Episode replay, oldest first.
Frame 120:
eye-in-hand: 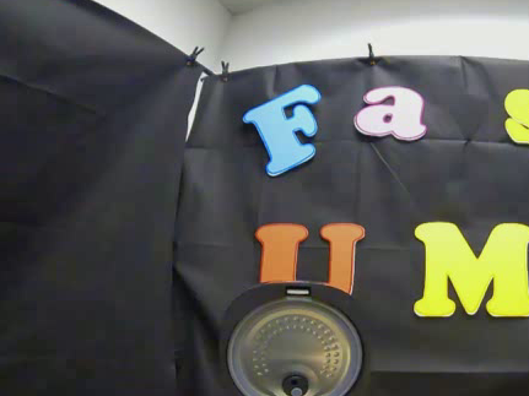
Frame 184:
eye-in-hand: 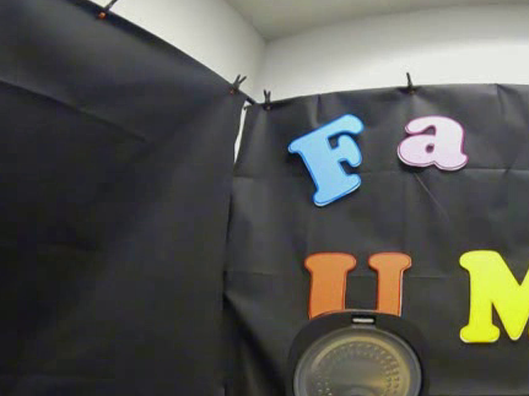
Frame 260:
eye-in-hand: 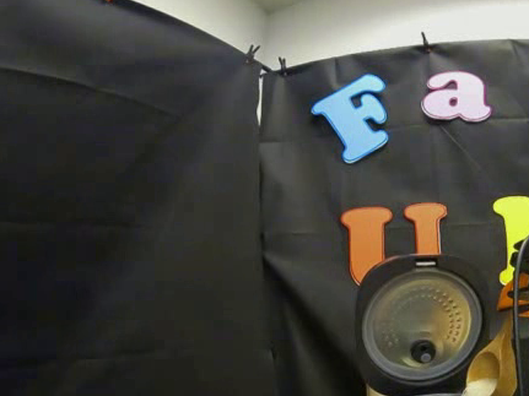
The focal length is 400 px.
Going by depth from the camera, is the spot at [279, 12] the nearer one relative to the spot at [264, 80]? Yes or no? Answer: no
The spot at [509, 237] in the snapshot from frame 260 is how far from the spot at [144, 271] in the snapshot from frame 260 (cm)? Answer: It's about 98.2 cm.
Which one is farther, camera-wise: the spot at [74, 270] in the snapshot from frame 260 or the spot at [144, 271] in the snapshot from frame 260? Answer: That would be the spot at [144, 271] in the snapshot from frame 260.
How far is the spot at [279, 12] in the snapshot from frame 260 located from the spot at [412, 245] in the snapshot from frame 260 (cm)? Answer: roughly 205.9 cm
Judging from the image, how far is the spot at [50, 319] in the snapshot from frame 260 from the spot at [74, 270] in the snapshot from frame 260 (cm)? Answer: It's about 13.1 cm.
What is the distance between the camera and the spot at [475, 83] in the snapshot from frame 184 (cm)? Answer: It's about 122.2 cm away.
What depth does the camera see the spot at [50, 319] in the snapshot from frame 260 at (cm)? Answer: Depth: 72.7 cm.
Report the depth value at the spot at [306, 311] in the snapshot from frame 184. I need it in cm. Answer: Roughly 107.9 cm from the viewpoint.
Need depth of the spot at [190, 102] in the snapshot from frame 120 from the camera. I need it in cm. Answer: Estimated at 134.3 cm.
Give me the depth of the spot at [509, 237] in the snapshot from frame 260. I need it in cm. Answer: About 93.8 cm.
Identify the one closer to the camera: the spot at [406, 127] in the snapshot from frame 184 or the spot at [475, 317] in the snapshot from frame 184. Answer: I'd say the spot at [475, 317] in the snapshot from frame 184.
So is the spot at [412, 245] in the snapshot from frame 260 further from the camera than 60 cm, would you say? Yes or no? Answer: yes
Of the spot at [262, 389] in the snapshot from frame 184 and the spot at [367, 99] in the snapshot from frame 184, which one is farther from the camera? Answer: The spot at [367, 99] in the snapshot from frame 184 is farther.
